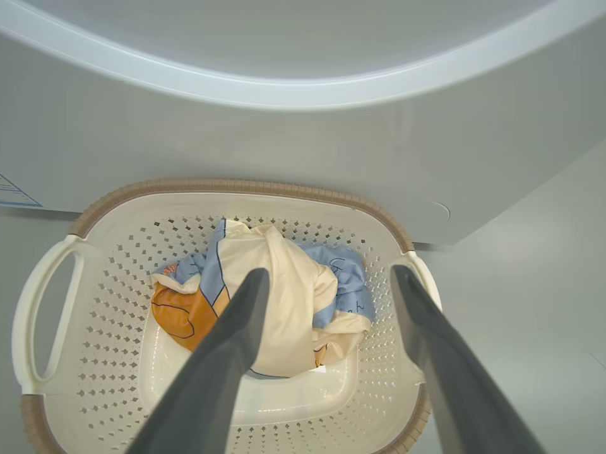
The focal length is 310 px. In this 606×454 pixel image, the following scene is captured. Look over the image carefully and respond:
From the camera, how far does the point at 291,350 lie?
0.892 feet

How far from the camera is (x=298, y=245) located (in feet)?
1.028

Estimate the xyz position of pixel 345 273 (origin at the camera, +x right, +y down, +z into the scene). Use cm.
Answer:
(4.3, 4.6, 30.9)

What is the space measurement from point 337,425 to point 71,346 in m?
0.216

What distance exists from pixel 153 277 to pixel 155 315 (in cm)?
3.6

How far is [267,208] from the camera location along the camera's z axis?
0.911 feet

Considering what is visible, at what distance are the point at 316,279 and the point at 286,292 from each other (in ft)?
0.104

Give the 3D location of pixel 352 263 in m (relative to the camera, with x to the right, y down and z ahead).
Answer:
(0.051, 0.037, 0.312)

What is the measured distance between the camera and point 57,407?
197 millimetres

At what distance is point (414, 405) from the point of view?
8.82 inches

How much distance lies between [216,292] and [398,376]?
17.1cm

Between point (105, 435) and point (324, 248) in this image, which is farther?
point (324, 248)

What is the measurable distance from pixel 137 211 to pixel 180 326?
10.9 cm

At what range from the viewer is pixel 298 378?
313mm

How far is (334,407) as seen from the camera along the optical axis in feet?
0.980

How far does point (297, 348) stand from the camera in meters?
0.274

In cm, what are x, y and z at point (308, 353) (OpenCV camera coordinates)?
(0.6, 11.3, 27.9)

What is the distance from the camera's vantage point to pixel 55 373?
203mm

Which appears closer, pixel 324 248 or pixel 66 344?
pixel 66 344

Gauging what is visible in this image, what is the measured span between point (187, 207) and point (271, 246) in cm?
8.0
